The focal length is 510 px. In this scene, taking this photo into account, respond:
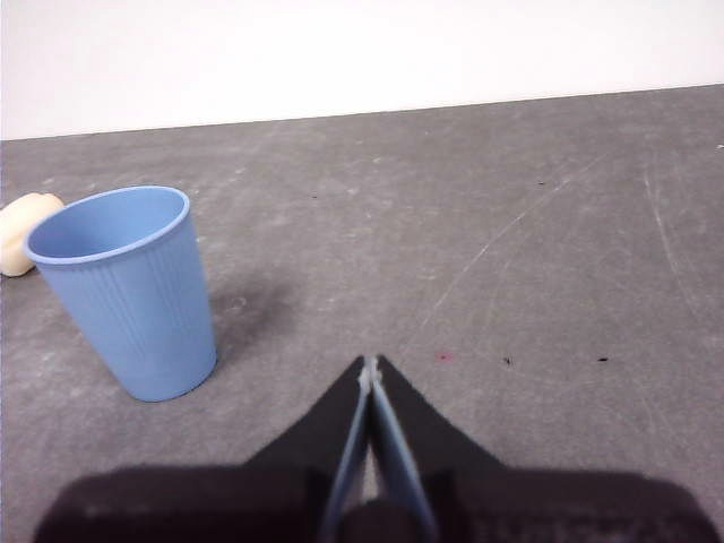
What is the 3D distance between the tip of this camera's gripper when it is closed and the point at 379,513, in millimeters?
55

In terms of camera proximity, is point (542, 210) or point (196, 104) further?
point (196, 104)

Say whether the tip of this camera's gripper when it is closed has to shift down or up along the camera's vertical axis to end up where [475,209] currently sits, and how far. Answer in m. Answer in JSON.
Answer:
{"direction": "up", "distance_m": 0.079}

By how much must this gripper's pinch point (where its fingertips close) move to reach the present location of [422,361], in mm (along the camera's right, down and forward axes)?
(30, 28, 164)

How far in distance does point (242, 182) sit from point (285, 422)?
14.11 inches

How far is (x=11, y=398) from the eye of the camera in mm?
313

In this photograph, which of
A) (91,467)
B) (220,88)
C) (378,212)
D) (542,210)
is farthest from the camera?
(220,88)

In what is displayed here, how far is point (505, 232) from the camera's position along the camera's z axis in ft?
1.34

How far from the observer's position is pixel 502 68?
2.233ft

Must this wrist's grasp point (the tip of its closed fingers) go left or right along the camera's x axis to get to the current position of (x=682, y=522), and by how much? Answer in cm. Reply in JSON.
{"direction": "right", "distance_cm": 3.3}

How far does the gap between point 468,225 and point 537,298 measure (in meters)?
0.11

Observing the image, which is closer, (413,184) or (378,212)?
(378,212)

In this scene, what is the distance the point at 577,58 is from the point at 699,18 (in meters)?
0.14

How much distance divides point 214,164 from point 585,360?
19.46 inches

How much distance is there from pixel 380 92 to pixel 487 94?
0.481ft

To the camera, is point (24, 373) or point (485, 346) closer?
point (485, 346)

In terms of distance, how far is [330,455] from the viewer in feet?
0.27

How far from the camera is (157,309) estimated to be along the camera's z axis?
0.858 feet

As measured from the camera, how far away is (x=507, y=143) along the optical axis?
1.871ft

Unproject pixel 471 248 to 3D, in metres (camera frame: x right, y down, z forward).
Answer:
(0.078, -0.017, 0.395)

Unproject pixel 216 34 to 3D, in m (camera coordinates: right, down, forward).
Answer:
(-0.211, -0.322, 0.699)

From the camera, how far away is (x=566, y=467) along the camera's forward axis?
231 mm

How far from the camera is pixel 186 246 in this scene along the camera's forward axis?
0.26m

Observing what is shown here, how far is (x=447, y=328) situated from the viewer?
0.32 metres

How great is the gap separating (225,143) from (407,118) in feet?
0.82

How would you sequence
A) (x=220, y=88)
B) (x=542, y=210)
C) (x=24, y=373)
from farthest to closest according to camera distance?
1. (x=220, y=88)
2. (x=542, y=210)
3. (x=24, y=373)

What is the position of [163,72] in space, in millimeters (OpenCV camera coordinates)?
(-298, -284, 737)
